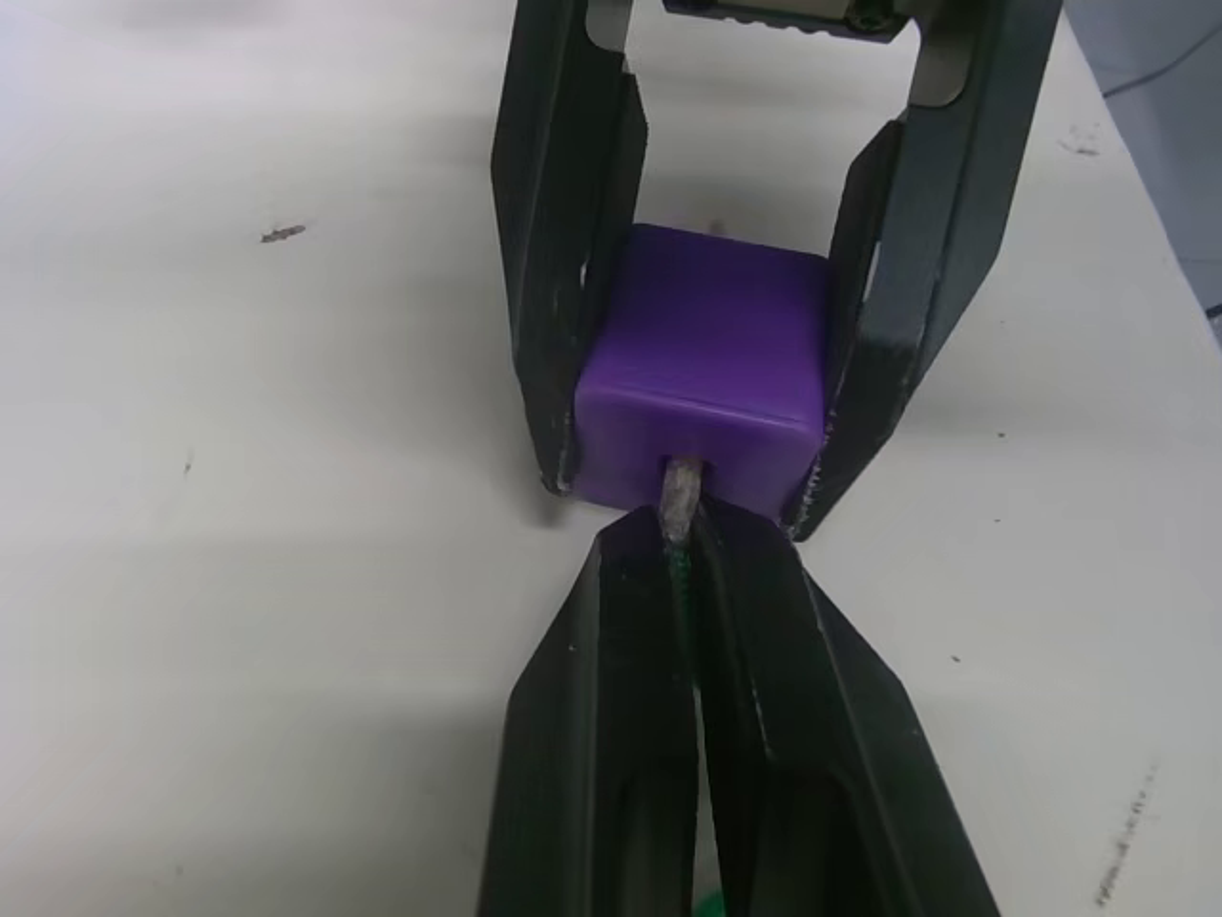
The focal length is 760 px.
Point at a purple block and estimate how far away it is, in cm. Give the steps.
Position in the image: (707, 362)
Edges: (587, 364), (821, 379)
Size in pixels = √((821 - 587)² + (379 - 364)²) = 234 px
True size ≈ 2.7 cm
Depth = focal length · true size / size in pixels = 760 · 2.7 / 234 = 8.8 cm
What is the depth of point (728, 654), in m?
0.066
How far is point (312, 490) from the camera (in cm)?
10.4
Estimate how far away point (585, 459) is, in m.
0.096
